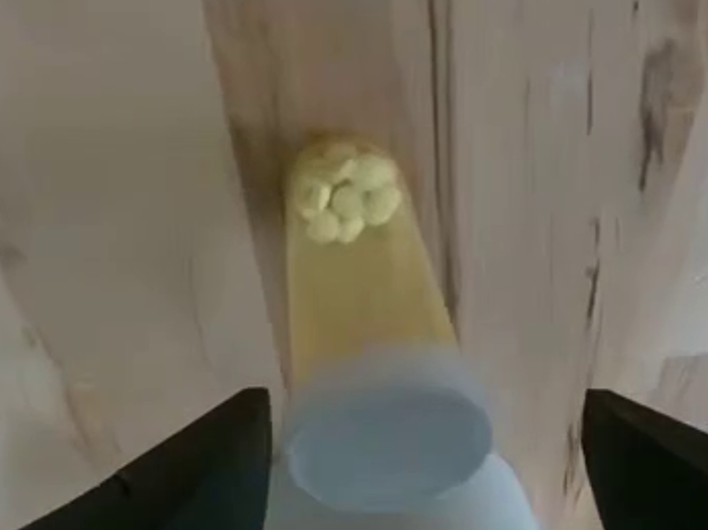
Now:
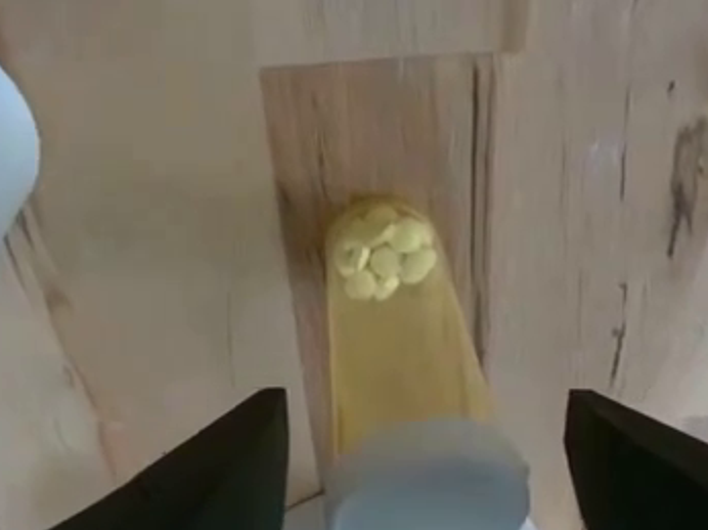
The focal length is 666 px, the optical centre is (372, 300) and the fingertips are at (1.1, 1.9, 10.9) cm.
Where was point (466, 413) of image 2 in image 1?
[422, 345]
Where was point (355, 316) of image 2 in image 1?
[314, 258]
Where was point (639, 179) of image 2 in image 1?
[606, 108]
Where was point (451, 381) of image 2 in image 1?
[418, 324]
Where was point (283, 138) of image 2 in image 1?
[233, 72]
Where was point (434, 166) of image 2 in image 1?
[394, 99]
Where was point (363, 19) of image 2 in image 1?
out of view
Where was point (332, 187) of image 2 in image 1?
[287, 124]
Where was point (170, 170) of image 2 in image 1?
[116, 112]
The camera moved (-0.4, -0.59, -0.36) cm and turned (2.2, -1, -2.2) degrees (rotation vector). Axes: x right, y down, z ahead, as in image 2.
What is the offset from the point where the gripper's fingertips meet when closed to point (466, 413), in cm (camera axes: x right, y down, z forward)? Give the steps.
In image 1: (422, 345)
Lens distortion: small
Corrected for the turn = (422, 345) rotated by (-2.2, 1, 2.2) degrees = (432, 373)
Disparity in y = 373 - 413 = -40 px
Pixels from centre = 373 - 300 = 73 px
Depth = (focal length * move down - pixels from centre * move ahead) / disparity = (666 * (-0.59) - 73 * (-0.36)) / (-40) = (-392.94 - (-26.28)) / (-40) = -366.66 / (-40) = 9.2 cm
Right of the camera = (x - centre x) * depth / focal length = (466 - 372) * 9.2 / 666 = 1.3 cm
Down from the camera = (y - centre y) * depth / focal length = (413 - 300) * 9.2 / 666 = 1.6 cm
Offset = (right, down, depth) - fingertips = (1.3, 1.6, 9.2) - (1.1, 1.9, 10.9) = (0.2, -0.3, -1.7) cm
Between the fingers? yes
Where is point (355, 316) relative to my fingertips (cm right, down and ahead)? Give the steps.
In image 1: (314, 258)
Lens distortion: small
Corrected for the turn = (314, 258) rotated by (-2.2, 1, 2.2) degrees = (327, 282)
Disparity in y = 282 - 316 = -34 px
Pixels from centre = 282 - 300 = -18 px
Depth = (focal length * move down - pixels from centre * move ahead) / disparity = (666 * (-0.59) - (-18) * (-0.36)) / (-34) = (-392.94 - 6.48) / (-34) = -399.42 / (-34) = 11.7 cm
Right of the camera = (x - centre x) * depth / focal length = (355 - 372) * 11.7 / 666 = -0.3 cm
Down from the camera = (y - centre y) * depth / focal length = (316 - 300) * 11.7 / 666 = 0.3 cm
Offset = (right, down, depth) - fingertips = (-0.3, 0.3, 11.7) - (1.1, 1.9, 10.9) = (-1.4, -1.6, 0.8) cm
Between the fingers? maybe
